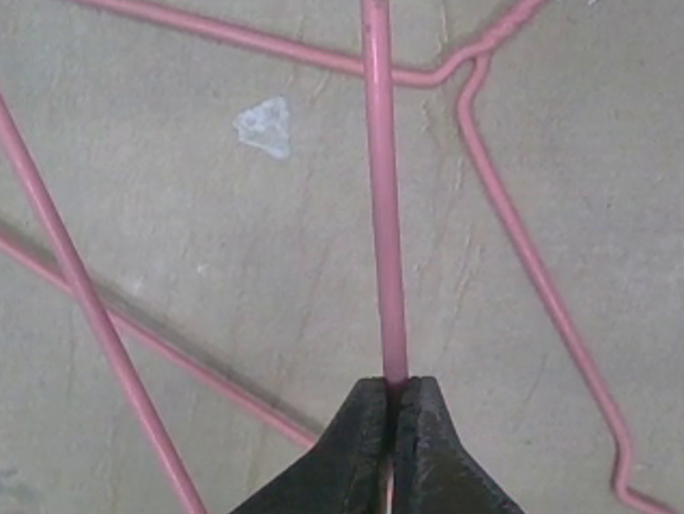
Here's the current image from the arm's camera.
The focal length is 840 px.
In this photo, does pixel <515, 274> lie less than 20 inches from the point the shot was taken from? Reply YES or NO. YES.
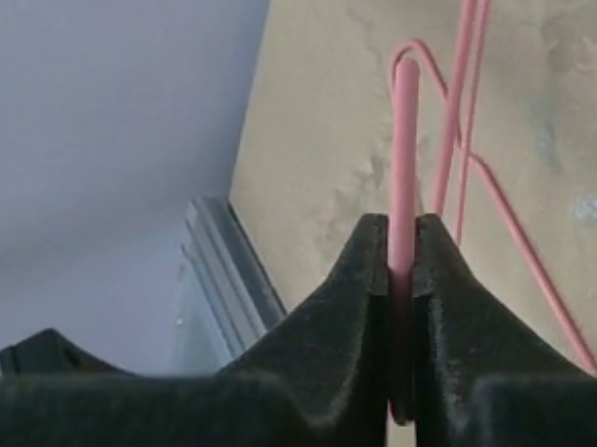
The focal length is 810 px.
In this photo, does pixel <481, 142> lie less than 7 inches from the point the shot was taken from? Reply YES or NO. NO.
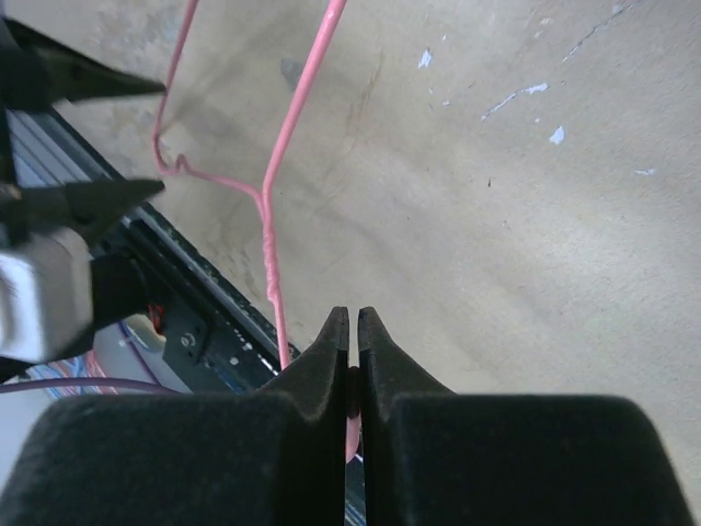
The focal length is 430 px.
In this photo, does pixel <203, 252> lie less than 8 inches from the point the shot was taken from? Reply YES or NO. NO.
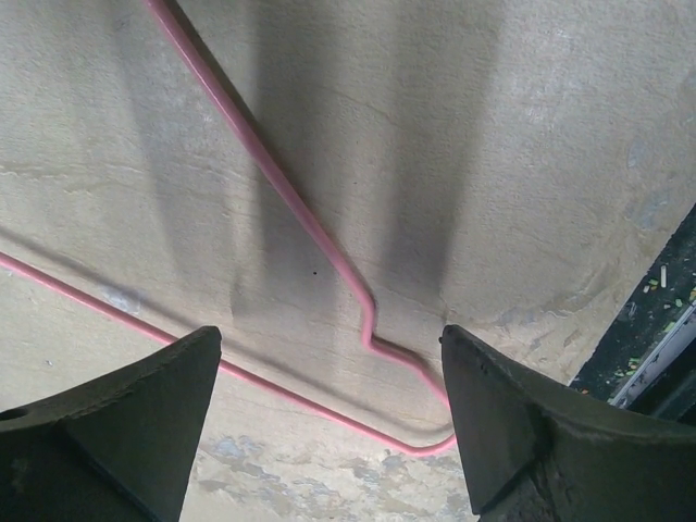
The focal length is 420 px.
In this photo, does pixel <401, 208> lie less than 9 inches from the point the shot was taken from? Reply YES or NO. YES.
